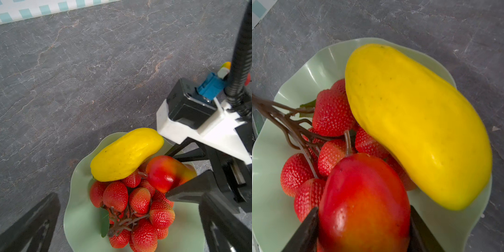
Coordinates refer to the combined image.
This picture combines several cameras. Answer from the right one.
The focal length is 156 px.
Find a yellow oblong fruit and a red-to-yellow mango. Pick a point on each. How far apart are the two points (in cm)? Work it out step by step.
Yellow oblong fruit: pixel (416, 126), depth ≈ 7.8 cm
Red-to-yellow mango: pixel (363, 207), depth ≈ 7.1 cm
Difference in the image plane ≈ 4.3 cm
Depth difference = 7.8 - 7.1 = 0.7 cm
Total distance = √(difference in the image plane² + depth difference²) = √(4.3² + 0.7²) = 4.4 cm
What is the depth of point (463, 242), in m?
0.09
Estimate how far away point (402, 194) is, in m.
0.08
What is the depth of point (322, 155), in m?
0.13
